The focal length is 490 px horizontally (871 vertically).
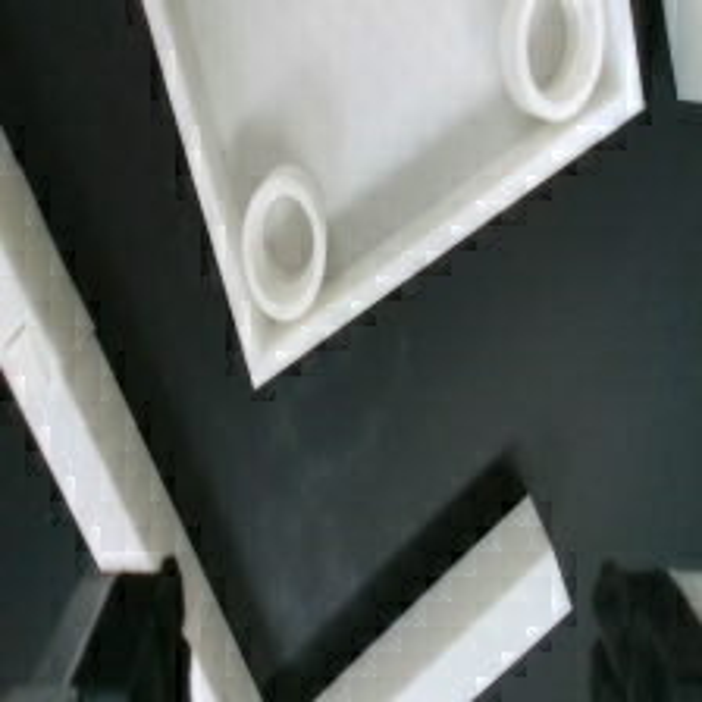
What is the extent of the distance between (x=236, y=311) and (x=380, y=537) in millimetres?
100

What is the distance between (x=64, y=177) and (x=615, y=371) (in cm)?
25.7

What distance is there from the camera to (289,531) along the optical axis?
9.74 inches

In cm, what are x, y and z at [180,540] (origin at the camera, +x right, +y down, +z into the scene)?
(-8.5, 5.3, 24.1)

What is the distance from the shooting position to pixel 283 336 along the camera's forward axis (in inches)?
7.90

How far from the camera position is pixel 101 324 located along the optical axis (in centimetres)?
22.9

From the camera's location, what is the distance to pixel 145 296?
0.746ft

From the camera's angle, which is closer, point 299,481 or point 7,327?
point 7,327

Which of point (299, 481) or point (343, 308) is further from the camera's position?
point (299, 481)

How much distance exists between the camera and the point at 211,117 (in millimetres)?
208

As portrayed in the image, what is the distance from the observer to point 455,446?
0.791 ft

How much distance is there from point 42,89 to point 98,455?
0.300ft

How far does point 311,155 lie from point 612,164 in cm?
13.3

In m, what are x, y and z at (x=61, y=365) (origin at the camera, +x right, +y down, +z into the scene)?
(-0.123, 0.005, 0.207)

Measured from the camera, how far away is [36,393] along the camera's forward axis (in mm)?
207

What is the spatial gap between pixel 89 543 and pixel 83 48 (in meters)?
0.120

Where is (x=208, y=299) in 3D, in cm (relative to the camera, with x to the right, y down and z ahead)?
(-6.8, -1.2, 22.8)

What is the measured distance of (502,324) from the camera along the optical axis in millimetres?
231

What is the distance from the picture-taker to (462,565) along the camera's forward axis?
0.805 feet

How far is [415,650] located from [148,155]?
0.581 ft
